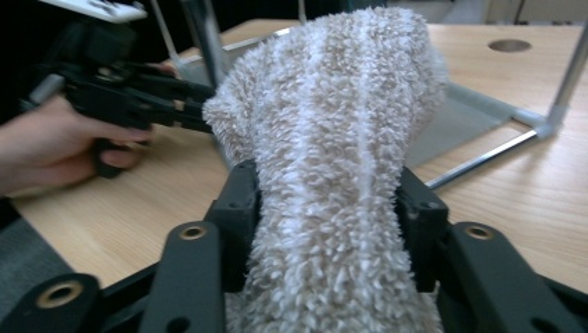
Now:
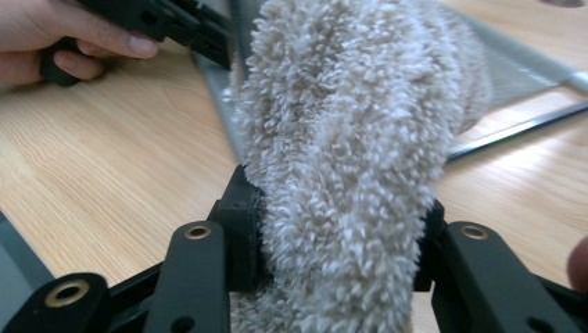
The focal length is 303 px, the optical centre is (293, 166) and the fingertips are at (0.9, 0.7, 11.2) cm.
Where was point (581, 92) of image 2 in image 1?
[525, 125]
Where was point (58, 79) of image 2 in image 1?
[105, 172]
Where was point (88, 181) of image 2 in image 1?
[139, 248]
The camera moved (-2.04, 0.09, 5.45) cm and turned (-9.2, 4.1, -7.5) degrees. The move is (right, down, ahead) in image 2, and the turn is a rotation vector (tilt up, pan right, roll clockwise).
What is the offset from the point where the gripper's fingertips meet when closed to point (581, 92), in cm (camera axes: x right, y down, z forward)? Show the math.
Match in image 1: (525, 125)
Lens distortion: small
Corrected for the turn = (525, 125) rotated by (9.2, -4.1, 7.5) degrees = (504, 107)
Parallax in x = 504 - 581 = -77 px
Pixels from centre = 504 - 293 = 211 px
Depth = (focal length * move right - pixels from centre * move ahead) / parallax = (303 * (-2.04) - 211 * 5.45) / (-77) = (-618.12 - 1149.95) / (-77) = -1768.07 / (-77) = 23.0 cm
Right of the camera ~ 22.1 cm
Down from the camera ~ -5.7 cm
Offset = (right, down, depth) - fingertips = (22.1, -5.7, 23.0) - (0.9, 0.7, 11.2) = (21.2, -6.4, 11.8) cm
Between the fingers? no
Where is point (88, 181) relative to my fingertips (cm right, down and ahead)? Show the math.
Match in image 1: (139, 248)
Lens distortion: small, but the parallax is too slight for a reliable depth
Estimated depth ~ 17.8 cm
Right of the camera ~ -12.2 cm
Down from the camera ~ 0.9 cm
Offset = (right, down, depth) - fingertips = (-12.2, 0.9, 17.8) - (0.9, 0.7, 11.2) = (-13.1, 0.2, 6.6) cm
Between the fingers? no
